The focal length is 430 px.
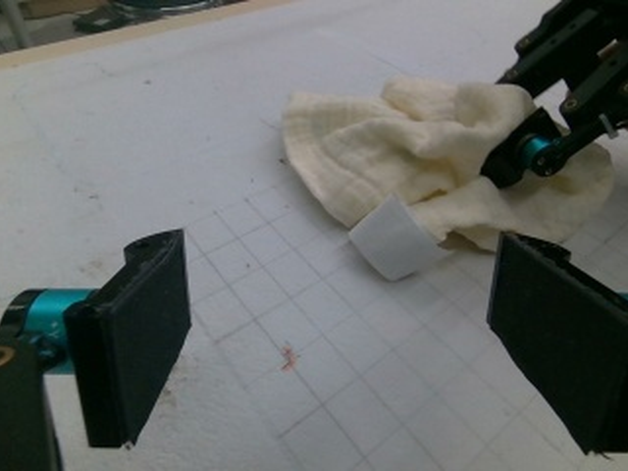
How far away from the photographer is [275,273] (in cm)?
20.8

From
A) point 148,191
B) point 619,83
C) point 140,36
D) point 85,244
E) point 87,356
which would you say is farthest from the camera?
point 140,36

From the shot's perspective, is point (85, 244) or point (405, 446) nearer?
point (405, 446)

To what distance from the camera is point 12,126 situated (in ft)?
0.947

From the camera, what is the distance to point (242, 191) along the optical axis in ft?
0.822

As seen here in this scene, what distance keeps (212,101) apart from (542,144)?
0.229 m

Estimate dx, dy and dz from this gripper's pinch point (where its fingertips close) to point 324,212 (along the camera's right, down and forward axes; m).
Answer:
(0.000, -0.020, 0.128)

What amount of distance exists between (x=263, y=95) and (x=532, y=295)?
0.945ft

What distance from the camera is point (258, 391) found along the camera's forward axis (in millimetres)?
167

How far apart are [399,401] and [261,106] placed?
0.235 m

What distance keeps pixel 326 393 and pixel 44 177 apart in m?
0.212

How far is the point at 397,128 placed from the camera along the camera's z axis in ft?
0.740

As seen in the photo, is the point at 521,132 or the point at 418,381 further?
the point at 521,132

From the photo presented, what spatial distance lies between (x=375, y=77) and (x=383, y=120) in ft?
0.501

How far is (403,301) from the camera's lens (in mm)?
201

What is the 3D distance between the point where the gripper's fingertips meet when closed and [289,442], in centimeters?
8.0

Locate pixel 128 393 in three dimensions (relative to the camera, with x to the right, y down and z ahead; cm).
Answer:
(-3.1, 2.6, 6.9)

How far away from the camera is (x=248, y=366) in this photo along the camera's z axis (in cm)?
17.4

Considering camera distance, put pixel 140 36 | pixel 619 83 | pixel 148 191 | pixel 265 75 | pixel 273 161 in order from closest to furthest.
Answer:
pixel 619 83 < pixel 148 191 < pixel 273 161 < pixel 265 75 < pixel 140 36

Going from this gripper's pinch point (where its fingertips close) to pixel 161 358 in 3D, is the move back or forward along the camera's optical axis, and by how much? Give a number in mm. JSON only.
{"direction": "back", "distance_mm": 31}

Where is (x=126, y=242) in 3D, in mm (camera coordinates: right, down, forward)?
(-98, 4, 218)

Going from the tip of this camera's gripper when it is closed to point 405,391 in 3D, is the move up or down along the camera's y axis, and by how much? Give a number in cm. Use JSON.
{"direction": "down", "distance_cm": 5.5}

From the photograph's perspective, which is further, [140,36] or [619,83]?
[140,36]

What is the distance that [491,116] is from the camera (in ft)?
0.709

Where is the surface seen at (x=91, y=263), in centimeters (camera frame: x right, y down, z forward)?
(-11.1, 1.4, 20.7)

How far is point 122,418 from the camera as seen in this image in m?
0.068

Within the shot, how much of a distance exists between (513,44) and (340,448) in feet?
1.415
